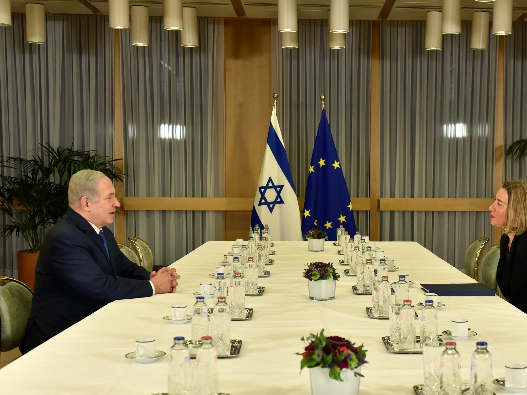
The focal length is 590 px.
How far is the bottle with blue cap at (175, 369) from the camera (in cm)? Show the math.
Edge pixels: (179, 336), (175, 394)
Physical size ≈ 15.3 cm
Size in the image = √((179 − 175)² + (394 − 336)²) = 58 px
Distance from the camera = focal length × physical size ÷ size in the image = 590 × 15.3 ÷ 58 = 155.6 cm
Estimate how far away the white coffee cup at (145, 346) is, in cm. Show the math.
Edge pixels: (136, 347), (155, 347)
Physical size ≈ 6.4 cm
Size in the image = 155 − 136 = 19 px
Distance from the camera = focal length × physical size ÷ size in the image = 590 × 6.4 ÷ 19 = 198.7 cm
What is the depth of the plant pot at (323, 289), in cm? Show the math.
Edge pixels: (308, 288), (335, 288)
Physical size ≈ 13.5 cm
Size in the image = 335 − 308 = 27 px
Distance from the camera = focal length × physical size ÷ size in the image = 590 × 13.5 ÷ 27 = 295.0 cm
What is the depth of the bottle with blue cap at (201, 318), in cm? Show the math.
Edge pixels: (200, 296), (200, 340)
Physical size ≈ 15.4 cm
Size in the image = 340 − 296 = 44 px
Distance from the camera = focal length × physical size ÷ size in the image = 590 × 15.4 ÷ 44 = 206.5 cm
